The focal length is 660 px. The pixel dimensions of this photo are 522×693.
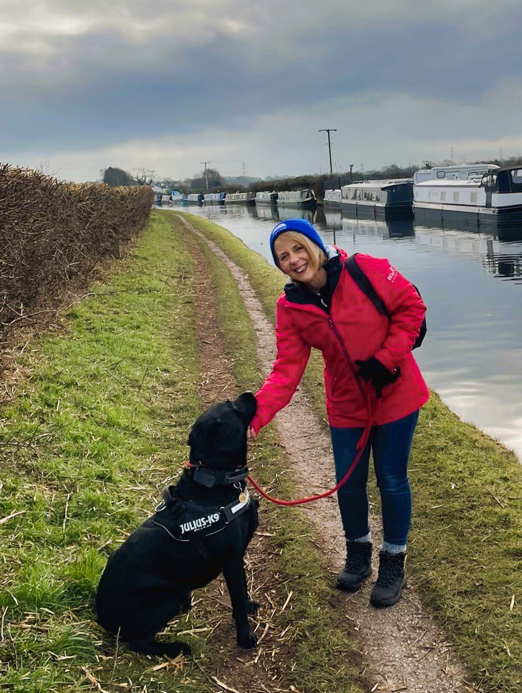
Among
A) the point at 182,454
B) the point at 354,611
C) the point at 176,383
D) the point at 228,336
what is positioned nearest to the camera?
the point at 354,611

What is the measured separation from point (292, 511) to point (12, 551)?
2193 mm

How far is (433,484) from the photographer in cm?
563

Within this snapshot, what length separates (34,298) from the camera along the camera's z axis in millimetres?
9862

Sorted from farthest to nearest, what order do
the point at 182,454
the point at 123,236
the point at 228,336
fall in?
the point at 123,236
the point at 228,336
the point at 182,454

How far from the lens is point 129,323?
11658mm

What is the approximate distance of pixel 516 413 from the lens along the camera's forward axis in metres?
8.54

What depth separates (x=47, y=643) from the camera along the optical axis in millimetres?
3392

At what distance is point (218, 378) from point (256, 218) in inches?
2286

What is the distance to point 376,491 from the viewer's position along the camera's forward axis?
5.55 metres

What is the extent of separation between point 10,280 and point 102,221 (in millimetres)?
9072

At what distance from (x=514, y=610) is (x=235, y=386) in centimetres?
547

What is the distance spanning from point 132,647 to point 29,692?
0.62m

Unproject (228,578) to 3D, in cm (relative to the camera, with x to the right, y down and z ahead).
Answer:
(-17, 126, 356)

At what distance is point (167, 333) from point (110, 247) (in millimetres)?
6594

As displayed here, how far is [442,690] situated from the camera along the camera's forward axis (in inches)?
130

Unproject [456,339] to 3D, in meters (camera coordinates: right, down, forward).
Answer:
(3.97, -0.15, 13.20)

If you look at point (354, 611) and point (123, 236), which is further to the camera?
point (123, 236)

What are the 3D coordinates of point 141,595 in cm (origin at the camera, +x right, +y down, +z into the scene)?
(-63, 131, 347)

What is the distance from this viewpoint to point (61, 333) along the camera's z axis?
9.98 meters

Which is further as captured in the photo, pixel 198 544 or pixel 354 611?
pixel 354 611

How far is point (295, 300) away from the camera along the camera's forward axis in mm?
3721

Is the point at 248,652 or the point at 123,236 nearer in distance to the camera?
the point at 248,652
